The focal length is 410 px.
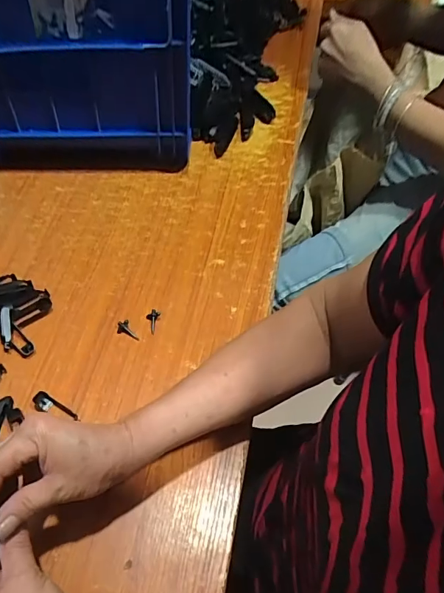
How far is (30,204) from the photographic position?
0.597m

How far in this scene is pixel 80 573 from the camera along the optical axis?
0.978 ft

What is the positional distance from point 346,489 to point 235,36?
77.1 cm

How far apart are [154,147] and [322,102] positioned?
39.5cm

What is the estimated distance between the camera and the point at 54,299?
495 millimetres

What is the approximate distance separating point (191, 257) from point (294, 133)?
11.25 inches

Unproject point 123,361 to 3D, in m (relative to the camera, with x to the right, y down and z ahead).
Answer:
(-0.114, 0.076, 0.450)

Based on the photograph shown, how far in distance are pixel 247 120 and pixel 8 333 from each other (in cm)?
47.8

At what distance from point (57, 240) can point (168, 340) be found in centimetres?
22.0

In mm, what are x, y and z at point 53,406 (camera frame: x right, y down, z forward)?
(-179, 115, 397)

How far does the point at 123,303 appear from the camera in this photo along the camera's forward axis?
49.8cm

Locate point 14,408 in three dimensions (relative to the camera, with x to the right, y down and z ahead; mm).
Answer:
(-221, 118, 393)

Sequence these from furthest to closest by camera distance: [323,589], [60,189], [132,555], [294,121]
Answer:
[294,121], [60,189], [132,555], [323,589]

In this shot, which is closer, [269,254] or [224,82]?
[269,254]

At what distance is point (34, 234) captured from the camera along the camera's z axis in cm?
56.4

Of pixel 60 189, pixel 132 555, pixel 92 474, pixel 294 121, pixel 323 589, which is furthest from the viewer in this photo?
pixel 294 121

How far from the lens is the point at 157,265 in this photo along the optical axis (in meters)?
0.540

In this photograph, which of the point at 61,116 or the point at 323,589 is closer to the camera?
the point at 323,589

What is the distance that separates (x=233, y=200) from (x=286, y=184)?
7.8cm

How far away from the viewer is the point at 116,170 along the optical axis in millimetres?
650

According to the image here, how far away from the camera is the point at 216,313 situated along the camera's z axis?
49.9 cm

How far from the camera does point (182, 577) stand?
30.8 cm

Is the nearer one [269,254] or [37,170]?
[269,254]
